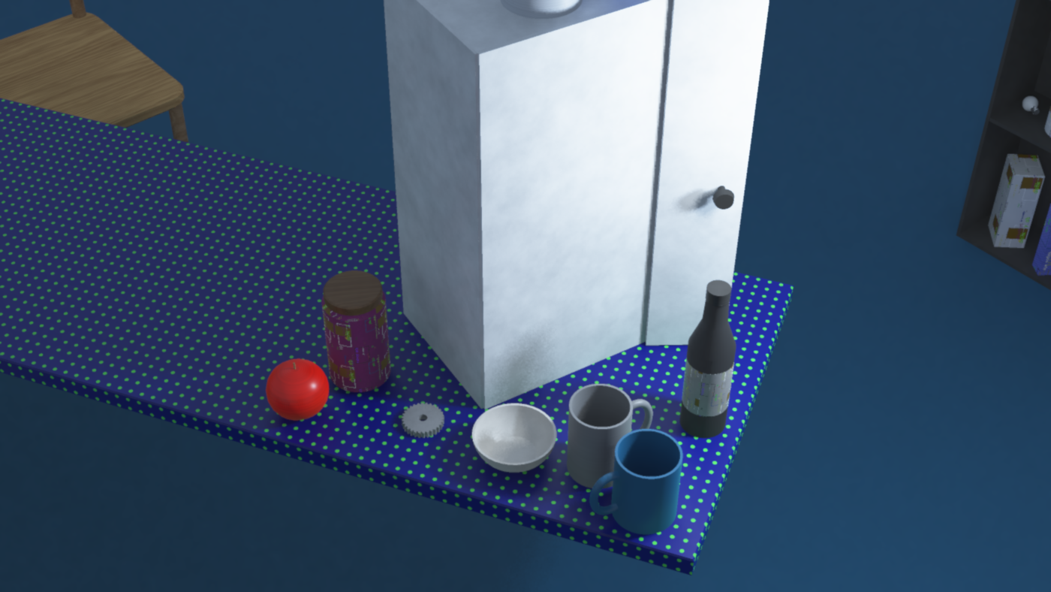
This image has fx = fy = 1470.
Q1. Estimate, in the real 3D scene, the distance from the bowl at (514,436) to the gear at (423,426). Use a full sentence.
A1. The straight-line distance between the bowl at (514,436) and the gear at (423,426) is 0.12 m.

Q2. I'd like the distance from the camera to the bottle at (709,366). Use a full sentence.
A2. The bottle at (709,366) lies at roughly 1.82 m from the camera.

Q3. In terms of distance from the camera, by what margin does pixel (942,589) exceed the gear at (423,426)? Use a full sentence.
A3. Pixel (942,589) is farther from the camera than the gear at (423,426) by 0.65 m.

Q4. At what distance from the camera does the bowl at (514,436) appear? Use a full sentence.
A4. From where the picture was taken, the bowl at (514,436) is about 1.90 m away.

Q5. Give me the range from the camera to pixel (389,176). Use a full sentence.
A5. As far as I can tell, pixel (389,176) is 3.45 m from the camera.

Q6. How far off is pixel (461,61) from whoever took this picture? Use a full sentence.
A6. Measured from the camera, pixel (461,61) is 1.62 m away.

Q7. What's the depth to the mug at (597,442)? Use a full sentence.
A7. As far as I can tell, the mug at (597,442) is 1.78 m from the camera.

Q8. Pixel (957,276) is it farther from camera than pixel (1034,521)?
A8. yes

